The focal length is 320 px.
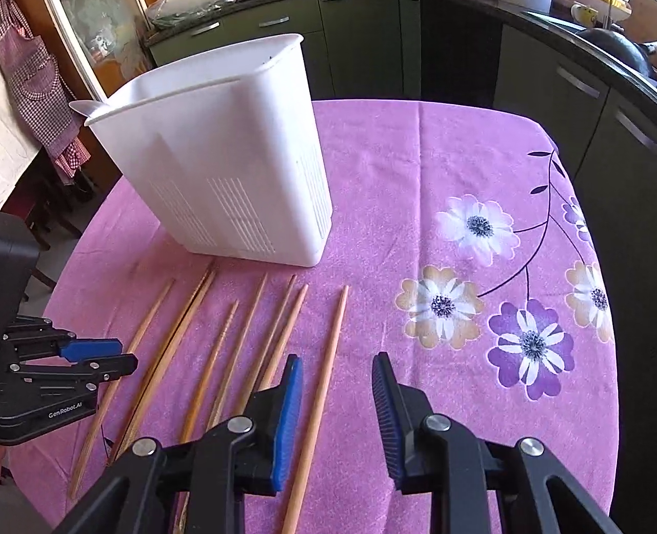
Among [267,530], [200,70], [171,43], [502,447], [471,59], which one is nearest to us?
[502,447]

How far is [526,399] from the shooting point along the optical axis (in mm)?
162

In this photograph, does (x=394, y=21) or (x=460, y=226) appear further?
(x=394, y=21)

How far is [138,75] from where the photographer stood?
1.10 metres

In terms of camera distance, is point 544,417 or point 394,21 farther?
point 394,21

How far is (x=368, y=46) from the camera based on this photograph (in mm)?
1380

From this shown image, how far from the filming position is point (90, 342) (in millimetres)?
193

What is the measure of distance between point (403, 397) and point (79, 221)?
2.35 meters

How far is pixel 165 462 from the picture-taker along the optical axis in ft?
0.21

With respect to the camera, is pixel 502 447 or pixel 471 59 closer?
pixel 502 447

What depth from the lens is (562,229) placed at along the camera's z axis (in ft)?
0.75

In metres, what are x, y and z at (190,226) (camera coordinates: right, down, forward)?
(-0.108, -0.033, 0.230)

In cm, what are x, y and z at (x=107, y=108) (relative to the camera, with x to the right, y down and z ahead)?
(-15.4, -11.4, 16.0)

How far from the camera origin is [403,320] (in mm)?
209

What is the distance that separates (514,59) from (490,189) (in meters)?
0.69

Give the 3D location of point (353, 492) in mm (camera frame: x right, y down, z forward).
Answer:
(15, 132, 151)

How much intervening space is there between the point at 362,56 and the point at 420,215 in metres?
1.61

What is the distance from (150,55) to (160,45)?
85 millimetres

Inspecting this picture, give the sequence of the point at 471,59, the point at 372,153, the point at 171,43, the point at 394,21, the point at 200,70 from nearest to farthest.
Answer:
the point at 200,70
the point at 372,153
the point at 471,59
the point at 171,43
the point at 394,21

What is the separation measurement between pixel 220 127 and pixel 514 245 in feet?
0.75

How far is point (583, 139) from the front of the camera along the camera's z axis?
1.550 feet

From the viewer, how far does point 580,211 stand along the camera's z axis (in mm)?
237

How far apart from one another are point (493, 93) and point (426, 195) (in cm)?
82.3
